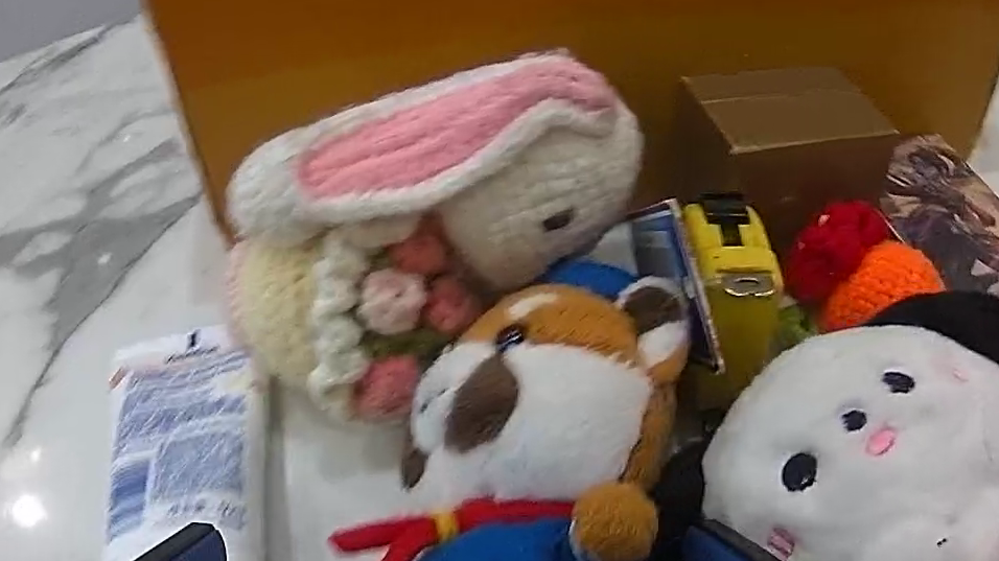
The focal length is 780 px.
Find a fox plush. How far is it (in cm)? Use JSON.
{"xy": [537, 429], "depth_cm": 14.1}
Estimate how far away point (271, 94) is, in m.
0.215
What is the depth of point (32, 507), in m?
0.215
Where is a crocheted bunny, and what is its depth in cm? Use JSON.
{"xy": [473, 179], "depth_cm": 17.0}
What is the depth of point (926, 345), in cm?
13.5
